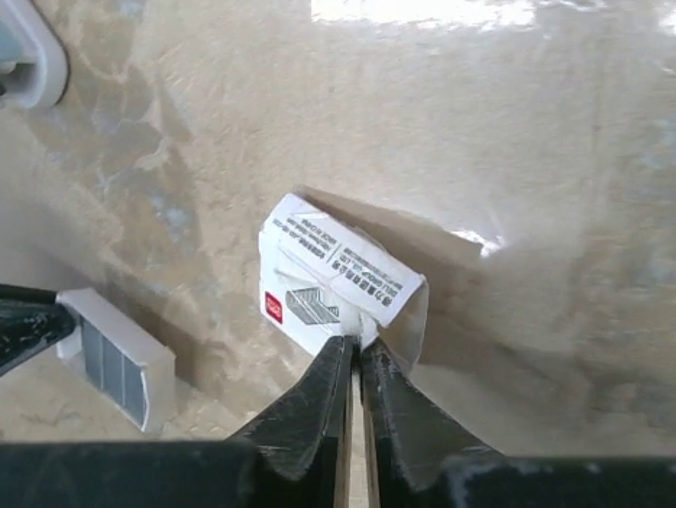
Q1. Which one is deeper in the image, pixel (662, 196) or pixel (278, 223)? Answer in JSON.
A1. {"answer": "pixel (278, 223)"}

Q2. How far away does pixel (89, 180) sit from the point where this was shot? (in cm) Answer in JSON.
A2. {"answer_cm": 23.0}

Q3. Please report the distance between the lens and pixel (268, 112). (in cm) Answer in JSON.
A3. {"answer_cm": 17.0}

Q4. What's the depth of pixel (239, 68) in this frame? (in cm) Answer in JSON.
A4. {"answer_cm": 17.2}

